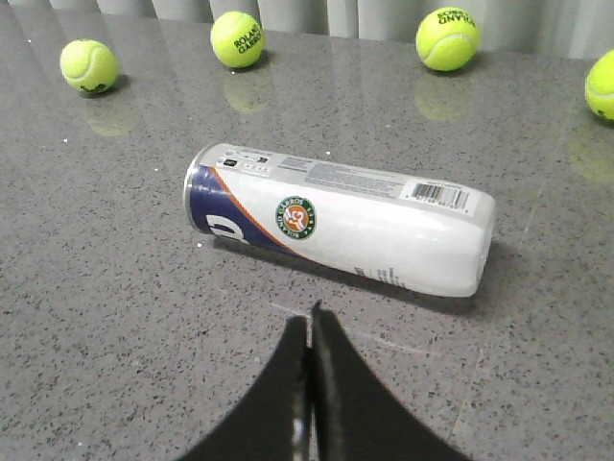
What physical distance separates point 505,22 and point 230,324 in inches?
19.34

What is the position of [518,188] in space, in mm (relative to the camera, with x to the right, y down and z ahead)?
(176, -25, 391)

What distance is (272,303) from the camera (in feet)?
1.081

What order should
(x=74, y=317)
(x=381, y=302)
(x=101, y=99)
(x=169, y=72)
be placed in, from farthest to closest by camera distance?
(x=169, y=72)
(x=101, y=99)
(x=74, y=317)
(x=381, y=302)

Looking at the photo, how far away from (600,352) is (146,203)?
366 millimetres

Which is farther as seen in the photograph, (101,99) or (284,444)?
(101,99)

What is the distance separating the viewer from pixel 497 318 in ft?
0.983

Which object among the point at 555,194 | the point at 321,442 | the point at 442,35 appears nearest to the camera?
the point at 321,442

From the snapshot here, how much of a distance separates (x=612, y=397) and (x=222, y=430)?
0.871ft

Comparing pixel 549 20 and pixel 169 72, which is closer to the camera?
pixel 549 20

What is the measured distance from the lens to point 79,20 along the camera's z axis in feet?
2.921

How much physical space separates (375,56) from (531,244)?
37.0 cm

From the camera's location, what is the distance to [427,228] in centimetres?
27.4

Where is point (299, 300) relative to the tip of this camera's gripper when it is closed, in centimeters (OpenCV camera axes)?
(-0.6, 2.4, 21.2)

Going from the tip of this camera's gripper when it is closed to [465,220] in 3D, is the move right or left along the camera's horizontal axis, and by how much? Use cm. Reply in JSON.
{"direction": "right", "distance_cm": 8.9}

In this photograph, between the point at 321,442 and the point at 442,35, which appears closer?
the point at 321,442

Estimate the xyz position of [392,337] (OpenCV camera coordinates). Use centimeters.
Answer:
(5.6, 7.4, 29.7)

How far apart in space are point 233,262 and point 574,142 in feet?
1.057

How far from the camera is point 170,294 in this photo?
347 millimetres

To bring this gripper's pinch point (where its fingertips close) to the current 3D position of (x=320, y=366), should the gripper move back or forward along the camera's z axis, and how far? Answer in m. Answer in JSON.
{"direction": "back", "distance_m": 0.028}

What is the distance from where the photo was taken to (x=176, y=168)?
476mm

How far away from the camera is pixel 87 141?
535mm

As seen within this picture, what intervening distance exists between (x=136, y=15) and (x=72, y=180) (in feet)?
1.730

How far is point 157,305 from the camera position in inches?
13.38

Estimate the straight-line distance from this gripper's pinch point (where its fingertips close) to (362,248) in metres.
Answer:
0.181

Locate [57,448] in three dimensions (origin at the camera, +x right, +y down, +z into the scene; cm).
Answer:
(-13.9, 12.9, 26.9)

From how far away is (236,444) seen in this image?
0.065m
